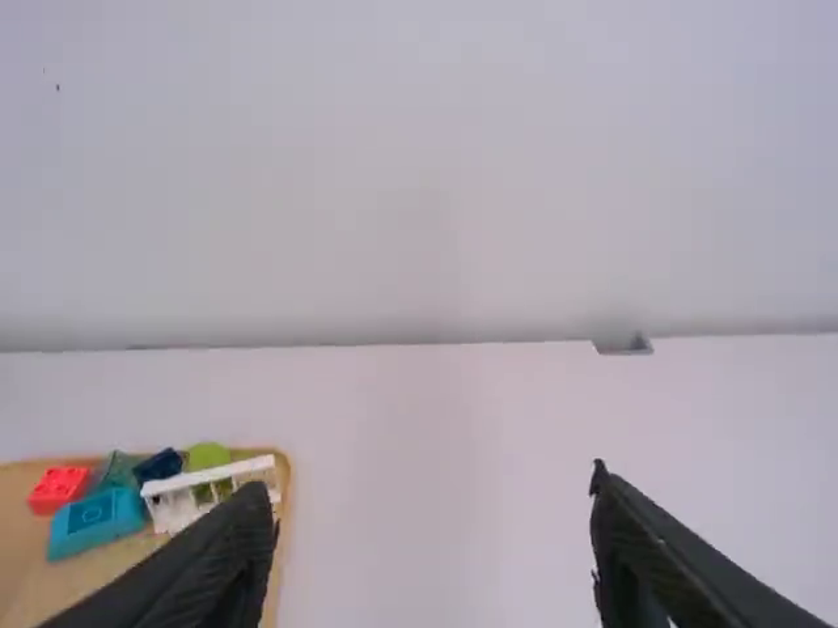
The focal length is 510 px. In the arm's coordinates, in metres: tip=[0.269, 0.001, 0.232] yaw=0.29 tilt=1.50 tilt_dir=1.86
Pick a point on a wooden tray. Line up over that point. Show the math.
Wooden tray: pixel (39, 588)
Where the gripper would land: below the image
Gap right in the image ~ -0.275 m
Gap up in the image ~ 0.148 m
Image right, in the arm's axes = (cos(yaw), sin(yaw)) = (cos(0.29), sin(0.29)) = (0.958, 0.286)
Image up, in the arm's axes = (-sin(yaw), cos(yaw)) = (-0.286, 0.958)
Move = gap right * image right + gap up * image up = -0.275 * (0.958, 0.286) + 0.148 * (-0.286, 0.958) = (-0.306, 0.063) m
New position = tip + move = (0.269, 0.001) + (-0.306, 0.063) = (-0.037, 0.064) m
Length of the move = sqrt((-0.306)**2 + 0.063**2) = 0.312 m
Lined up already (within 0.02 m)? 0.312 >= 0.02, so no
